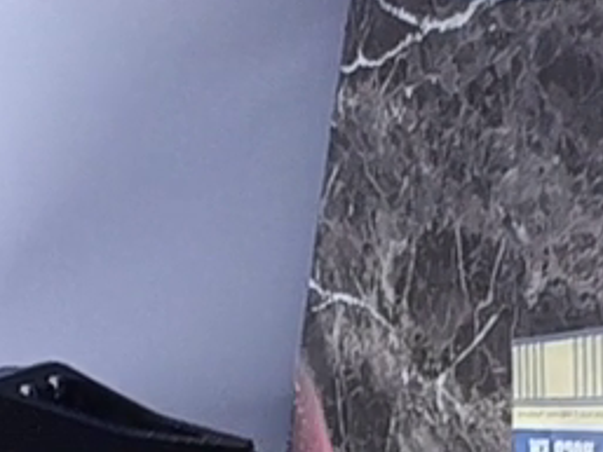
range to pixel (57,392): 0.228 metres
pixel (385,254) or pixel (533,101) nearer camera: Pixel (533,101)
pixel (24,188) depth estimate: 0.577 metres
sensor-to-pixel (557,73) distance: 0.318 metres
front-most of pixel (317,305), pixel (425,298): Pixel (425,298)
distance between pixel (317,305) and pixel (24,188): 0.236 metres
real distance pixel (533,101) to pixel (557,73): 0.019 metres
